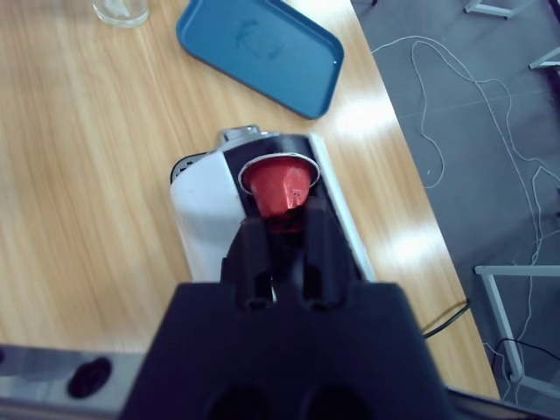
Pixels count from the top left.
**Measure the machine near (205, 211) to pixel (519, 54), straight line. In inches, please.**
140.5

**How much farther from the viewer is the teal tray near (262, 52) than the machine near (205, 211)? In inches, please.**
10.5

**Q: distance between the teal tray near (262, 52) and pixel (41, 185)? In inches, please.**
13.3

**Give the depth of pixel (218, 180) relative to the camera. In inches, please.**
4.9

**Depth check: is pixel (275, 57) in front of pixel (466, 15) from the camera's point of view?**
yes

